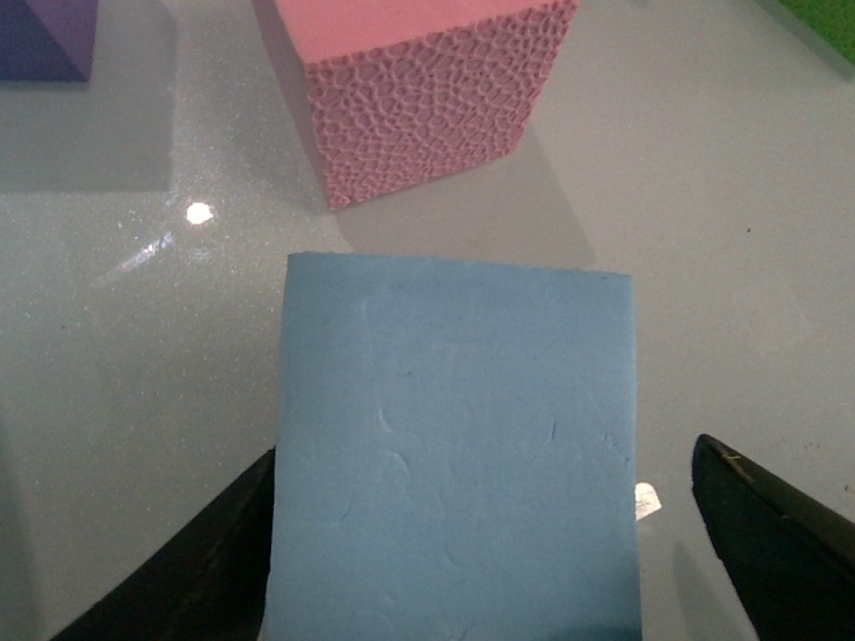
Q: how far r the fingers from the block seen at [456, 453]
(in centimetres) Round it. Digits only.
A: 2
